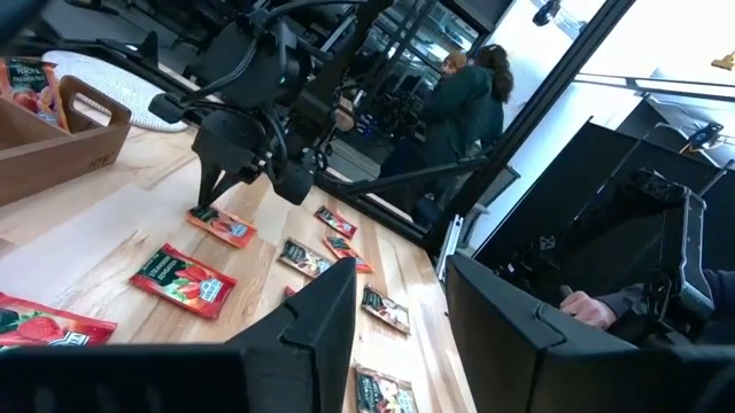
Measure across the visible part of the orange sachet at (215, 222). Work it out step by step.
Physical size ~ 7.4 cm
Edges: (191, 210), (250, 239)
Apparent size = sqrt((250 - 191)**2 + (239 - 210)**2) = 66 px
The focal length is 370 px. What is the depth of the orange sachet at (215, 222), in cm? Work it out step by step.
Depth = focal length * physical size / apparent size = 370 * 7.4 / 66 = 41.5 cm
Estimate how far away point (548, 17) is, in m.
3.389
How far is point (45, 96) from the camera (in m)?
0.347
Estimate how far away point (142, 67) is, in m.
0.694
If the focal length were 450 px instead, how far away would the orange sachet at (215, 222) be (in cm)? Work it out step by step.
Depth = focal length * physical size / apparent size = 450 * 7.4 / 66 = 50.5 cm
